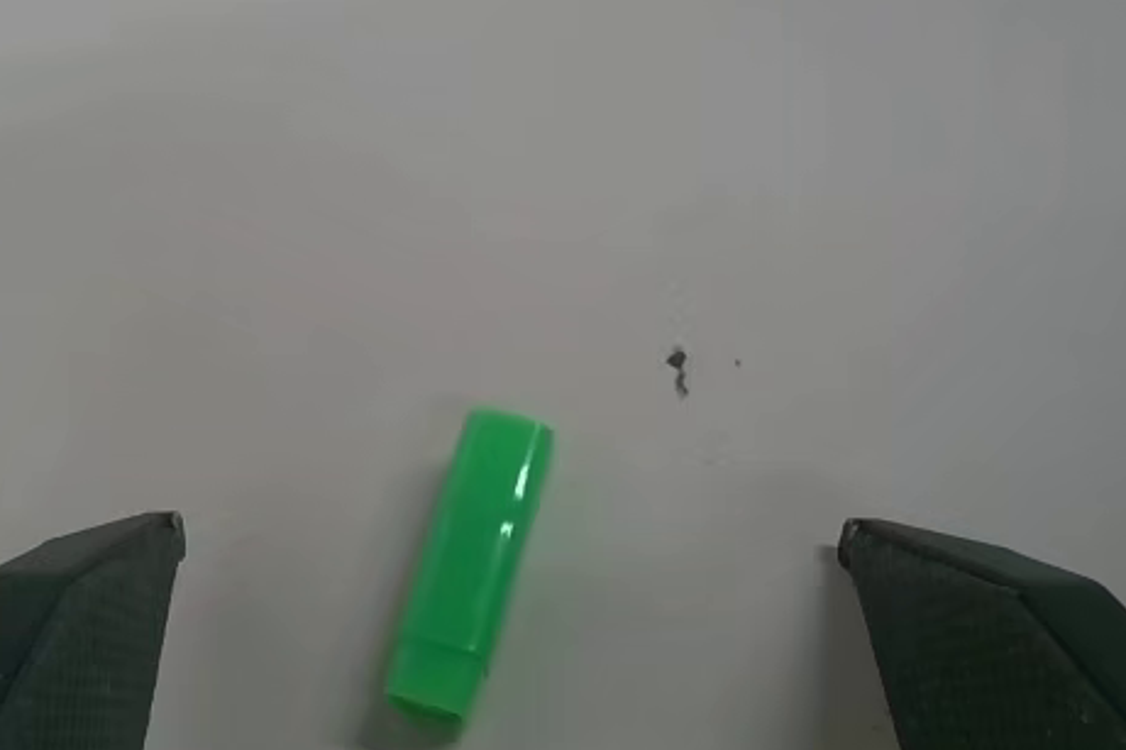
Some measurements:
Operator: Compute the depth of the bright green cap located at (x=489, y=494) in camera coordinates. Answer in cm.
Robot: 10.2 cm.
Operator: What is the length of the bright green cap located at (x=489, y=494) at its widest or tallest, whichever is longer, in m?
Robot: 0.034 m.
